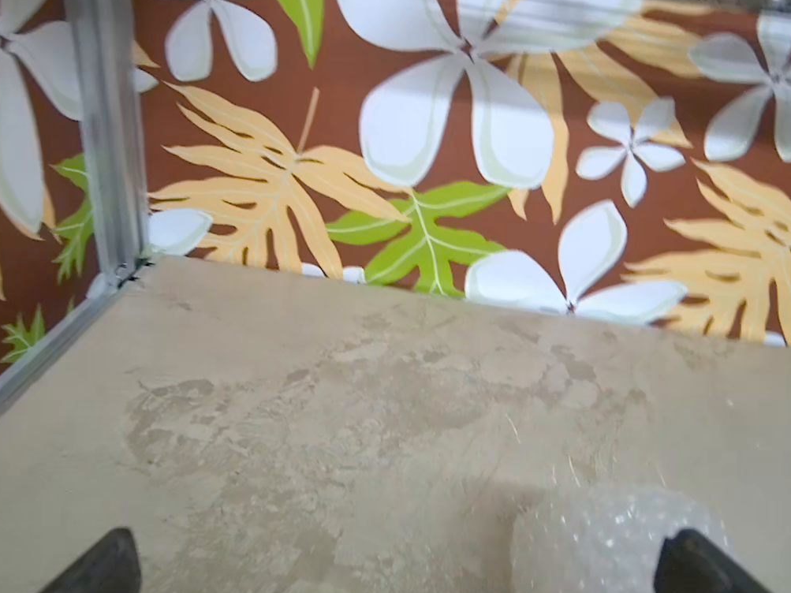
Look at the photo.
Question: Quick check: fingertips to the bubble wrap at (587, 541), along the approach axis, how far?
Answer: Approximately 82 mm

Question: Could you tell me how far to the left or right the bubble wrap at (587, 541) is from the fingers?
Answer: Right 75 mm

